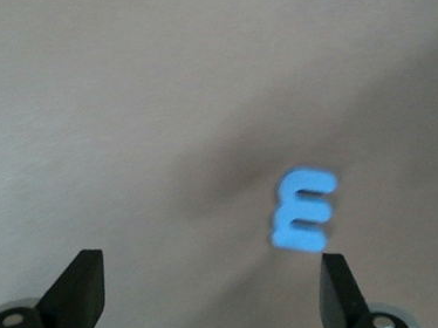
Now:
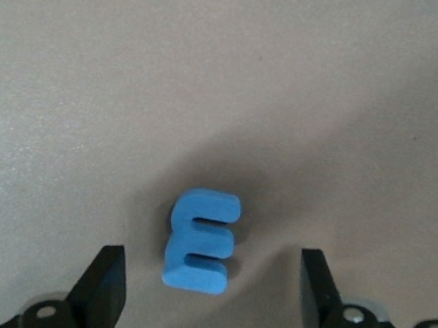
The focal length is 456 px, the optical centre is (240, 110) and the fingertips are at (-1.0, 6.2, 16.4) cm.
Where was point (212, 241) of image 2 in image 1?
[313, 209]
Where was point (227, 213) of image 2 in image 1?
[324, 186]
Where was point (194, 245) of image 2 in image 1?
[297, 212]
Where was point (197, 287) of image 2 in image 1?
[300, 247]
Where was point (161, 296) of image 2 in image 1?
[265, 257]
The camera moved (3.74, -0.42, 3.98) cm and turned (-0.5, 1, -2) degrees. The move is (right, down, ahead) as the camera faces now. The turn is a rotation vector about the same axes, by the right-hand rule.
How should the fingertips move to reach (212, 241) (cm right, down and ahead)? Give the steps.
Match in image 1: (313, 209)
Lens distortion: small
Without the rotation = (313, 209) rotated by (0.5, -1, 2) degrees = (301, 207)
Disparity in x = 301 - 212 = 89 px
Pixels from centre = 301 - 240 = 61 px
Depth = (focal length · move right - pixels from centre · move ahead) / disparity = (456 · 3.74 - 61 · 3.98) / 89 = (1705.44 - 242.78) / 89 = 1462.66 / 89 = 16.4 cm
Right of the camera = (x - centre x) · depth / focal length = (212 - 240) · 16.4 / 456 = -1.0 cm
Down from the camera = (y - centre y) · depth / focal length = (241 - 110) · 16.4 / 456 = 4.7 cm
Offset = (right, down, depth) - fingertips = (-1.0, 4.7, 16.4) - (-1.0, 6.2, 16.4) = (0.0, -1.5, 0.0) cm
Between the fingers? maybe
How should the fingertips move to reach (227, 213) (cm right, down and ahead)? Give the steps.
Match in image 1: (324, 186)
Lens distortion: small
Without the rotation = (324, 186) rotated by (0.5, -1, 2) degrees = (313, 184)
Disparity in x = 313 - 227 = 86 px
Pixels from centre = 313 - 240 = 73 px
Depth = (focal length · move right - pixels from centre · move ahead) / disparity = (456 · 3.74 - 73 · 3.98) / 86 = (1705.44 - 290.54) / 86 = 1414.9 / 86 = 16.5 cm
Right of the camera = (x - centre x) · depth / focal length = (227 - 240) · 16.5 / 456 = -0.5 cm
Down from the camera = (y - centre y) · depth / focal length = (213 - 110) · 16.5 / 456 = 3.7 cm
Offset = (right, down, depth) - fingertips = (-0.5, 3.7, 16.5) - (-1.0, 6.2, 16.4) = (0.5, -2.5, 0.1) cm
Between the fingers? no
